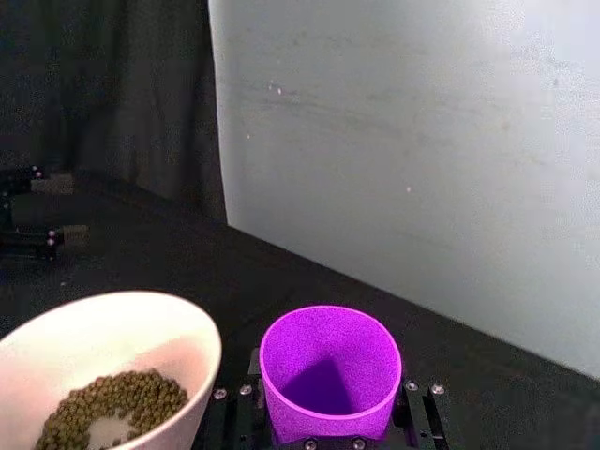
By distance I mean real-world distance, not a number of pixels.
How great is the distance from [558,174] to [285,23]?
0.577 metres

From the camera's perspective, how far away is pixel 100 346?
27.3 cm

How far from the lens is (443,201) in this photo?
26.47 inches

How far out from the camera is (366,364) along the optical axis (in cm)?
15.9

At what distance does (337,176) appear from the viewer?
30.99 inches

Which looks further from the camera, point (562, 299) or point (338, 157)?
point (338, 157)

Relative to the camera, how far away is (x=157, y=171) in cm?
89.6

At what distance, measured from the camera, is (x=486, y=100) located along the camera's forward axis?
23.10 inches

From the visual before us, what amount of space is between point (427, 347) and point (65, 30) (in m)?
0.838

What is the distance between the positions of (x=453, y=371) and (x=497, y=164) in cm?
40.2

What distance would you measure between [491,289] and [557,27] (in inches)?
16.68

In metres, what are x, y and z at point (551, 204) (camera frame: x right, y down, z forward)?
(0.397, -0.033, 0.576)

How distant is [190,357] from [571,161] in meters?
0.591

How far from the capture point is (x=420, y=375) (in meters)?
0.329

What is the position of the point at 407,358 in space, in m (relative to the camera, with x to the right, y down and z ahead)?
(0.102, 0.126, 0.347)

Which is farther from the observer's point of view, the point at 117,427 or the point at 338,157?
the point at 338,157

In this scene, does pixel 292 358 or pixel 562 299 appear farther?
pixel 562 299

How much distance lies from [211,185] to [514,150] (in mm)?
621

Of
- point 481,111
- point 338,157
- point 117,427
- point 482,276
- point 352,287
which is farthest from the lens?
point 338,157

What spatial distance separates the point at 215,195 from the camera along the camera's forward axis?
0.883 meters

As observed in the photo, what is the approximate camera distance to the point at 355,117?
725 millimetres

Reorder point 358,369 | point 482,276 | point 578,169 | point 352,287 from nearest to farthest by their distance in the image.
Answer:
point 358,369 < point 352,287 < point 578,169 < point 482,276

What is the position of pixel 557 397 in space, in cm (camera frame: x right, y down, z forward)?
(22.3, 14.9, 31.7)
